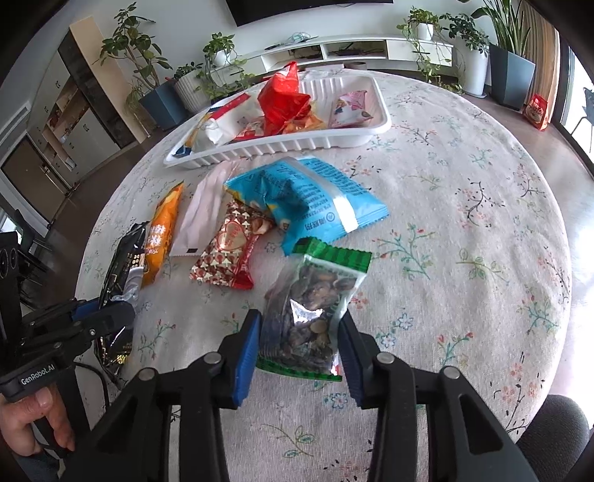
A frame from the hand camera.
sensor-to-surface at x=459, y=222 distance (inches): 5.2
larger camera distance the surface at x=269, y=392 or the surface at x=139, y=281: surface at x=139, y=281
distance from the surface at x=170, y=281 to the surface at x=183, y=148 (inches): 7.7
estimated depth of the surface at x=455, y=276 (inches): 4.4
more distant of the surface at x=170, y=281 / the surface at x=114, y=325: surface at x=170, y=281
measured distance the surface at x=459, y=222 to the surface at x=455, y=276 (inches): 1.7
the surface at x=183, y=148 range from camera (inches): 10.8
